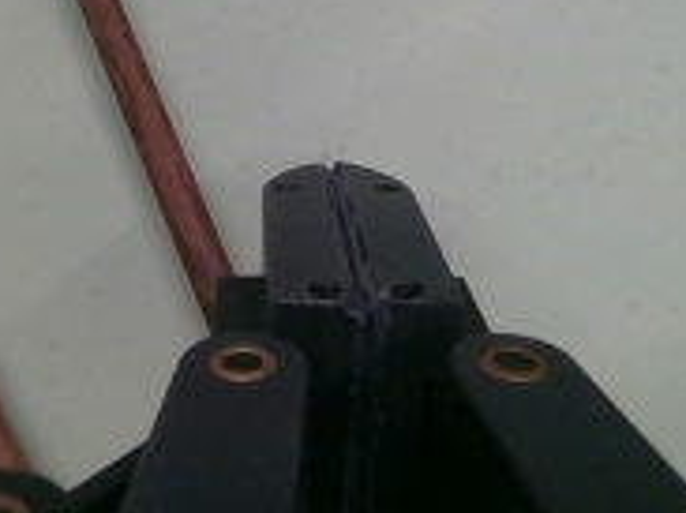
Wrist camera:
How far off is the surface at (196, 391) from whoever took this picture in millimetres? Answer: 68 mm
Give the depth of the surface at (234, 376) relative to the camera. Report lengths in millimetres. Answer: 70 mm
Answer this for the image: the surface at (609, 361) closer to the camera than the surface at (316, 200)? Return a boolean. Answer: false
For this image, determine the depth of the surface at (215, 189). Report lengths in millimetres. Answer: 118 mm
In terms of distance to the camera, which is greater: the surface at (159, 488) or the surface at (661, 162)? Answer: the surface at (661, 162)
How far is the surface at (316, 200) to the surface at (215, 189) in millimetres? Answer: 29 mm
